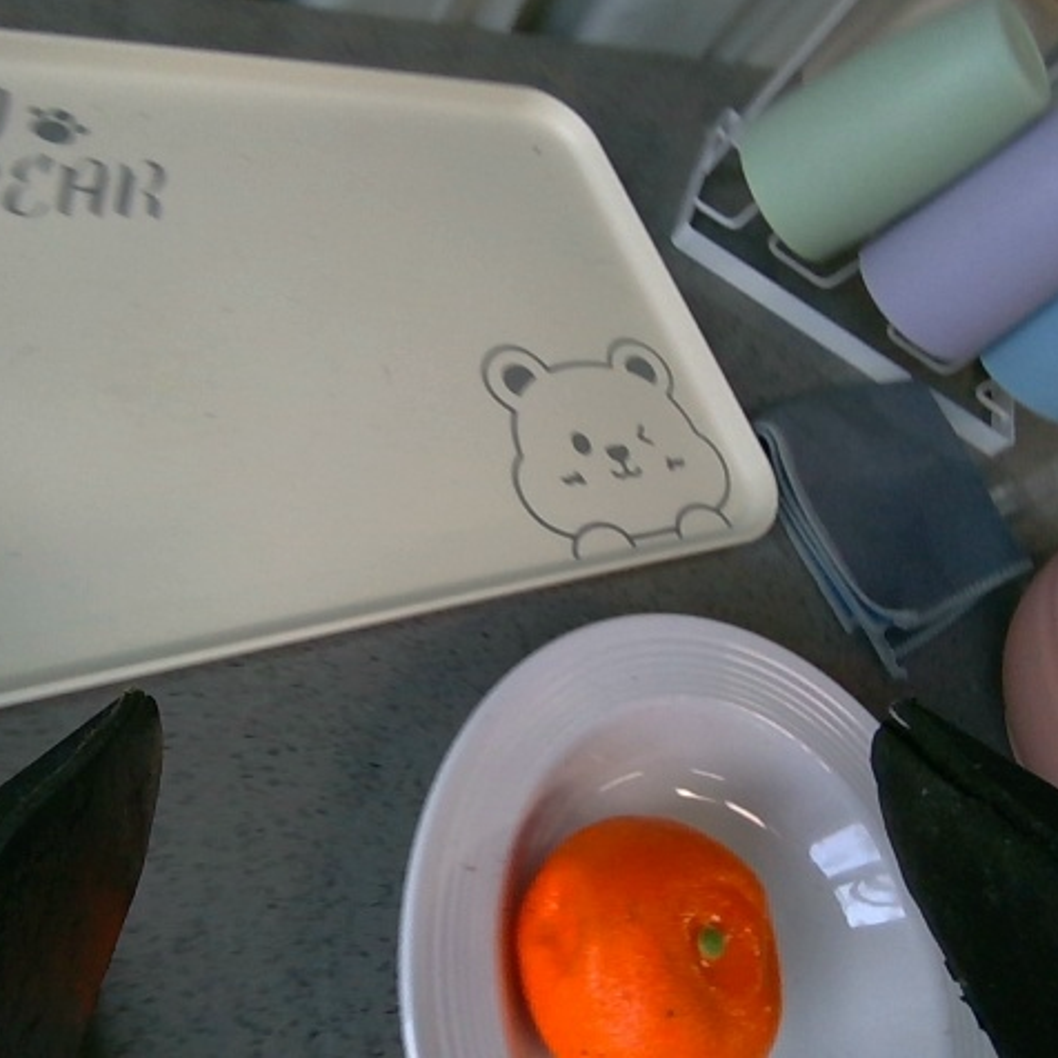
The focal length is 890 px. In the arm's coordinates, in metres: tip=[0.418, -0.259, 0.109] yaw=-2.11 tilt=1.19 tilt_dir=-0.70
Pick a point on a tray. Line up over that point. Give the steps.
Tray: pixel (167, 436)
Spot straight below the gripper: (185, 981)
Gap right in the image ≈ -0.039 m
Gap up in the image ≈ 0.166 m
Image right, in the arm's axes = (cos(yaw), sin(yaw)) = (cos(-2.11), sin(-2.11)) = (-0.513, -0.858)
Image up, in the arm's axes = (-sin(yaw), cos(yaw)) = (0.858, -0.513)
Move = gap right * image right + gap up * image up = -0.039 * (-0.513, -0.858) + 0.166 * (0.858, -0.513) = (0.162, -0.052) m
Target = tip + move = (0.418, -0.259) + (0.162, -0.052) = (0.580, -0.311) m
Distance to move = sqrt(0.162^2 + (-0.052)^2) = 0.170 m
Lined up before moving (within 0.02 m)? 0.170 >= 0.02, so no
